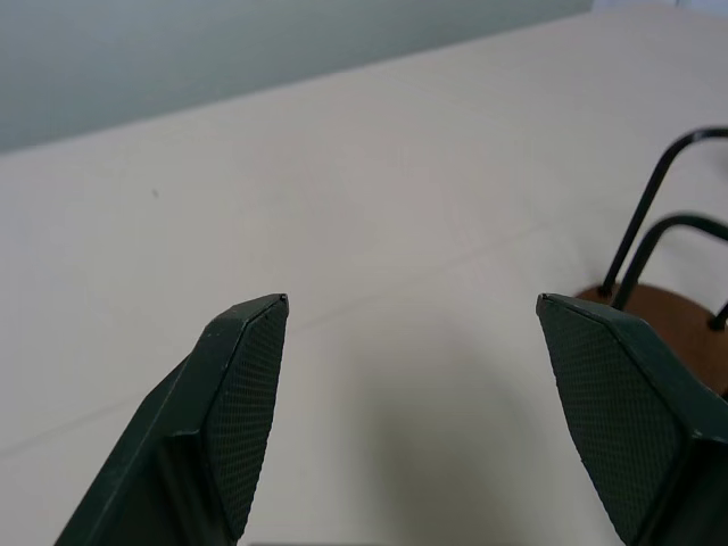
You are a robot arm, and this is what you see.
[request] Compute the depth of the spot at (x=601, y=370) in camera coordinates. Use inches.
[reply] 3.0 inches
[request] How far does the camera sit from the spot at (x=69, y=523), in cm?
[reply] 5.2 centimetres
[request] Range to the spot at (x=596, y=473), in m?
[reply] 0.078 metres
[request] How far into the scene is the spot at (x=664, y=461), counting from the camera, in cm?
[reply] 6.1 centimetres
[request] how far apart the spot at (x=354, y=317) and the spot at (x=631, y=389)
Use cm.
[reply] 23.5 centimetres
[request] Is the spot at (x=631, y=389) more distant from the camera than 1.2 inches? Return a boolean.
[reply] true
